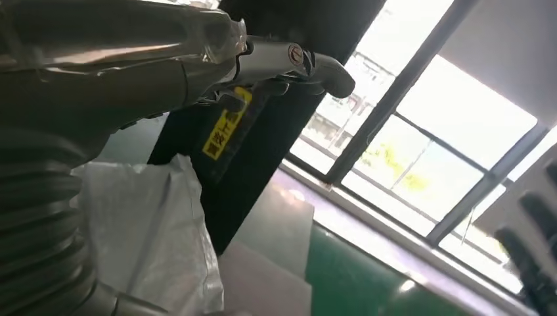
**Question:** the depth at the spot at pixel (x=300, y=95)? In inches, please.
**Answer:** 11 inches

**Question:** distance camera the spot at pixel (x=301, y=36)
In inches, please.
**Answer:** 11 inches

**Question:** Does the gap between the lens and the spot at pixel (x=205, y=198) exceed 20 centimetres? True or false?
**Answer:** true

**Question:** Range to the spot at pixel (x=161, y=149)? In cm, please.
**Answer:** 32 centimetres

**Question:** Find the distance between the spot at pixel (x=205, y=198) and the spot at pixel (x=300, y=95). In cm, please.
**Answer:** 16 centimetres

